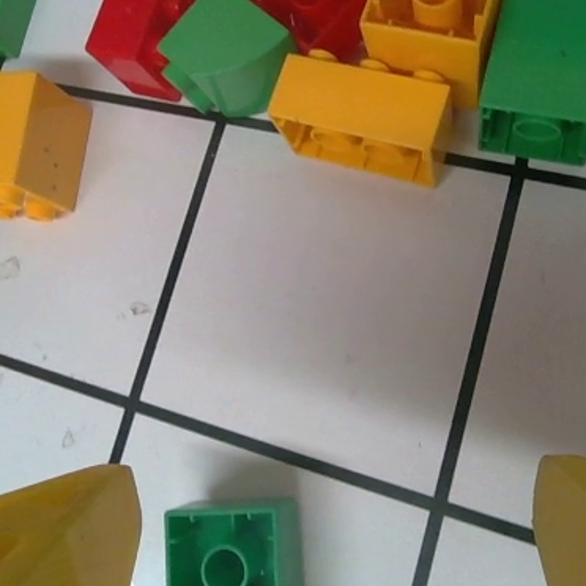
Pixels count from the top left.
In the camera's view, which direction should the gripper travel to get farther from the green brick at pixel [560, 37], left or right?

left

If you slide a card upward over the picture from the bottom, which of the green brick at pixel [560, 37] or the orange-yellow lego at pixel [16, 131] disappears later?

the green brick

Suppose the image is mirrored so that its top and bottom trade places. Is the green brick at pixel [560, 37] then on the left or right side?

right

